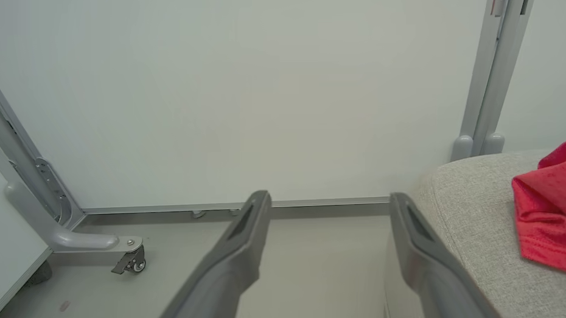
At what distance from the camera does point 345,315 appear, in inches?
Roughly 21.2 inches from the viewpoint.
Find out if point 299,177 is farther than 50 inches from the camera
nope
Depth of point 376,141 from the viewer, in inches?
The camera is 24.4 inches from point 376,141.
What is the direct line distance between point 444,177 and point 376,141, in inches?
Around 11.5 inches, point to point.
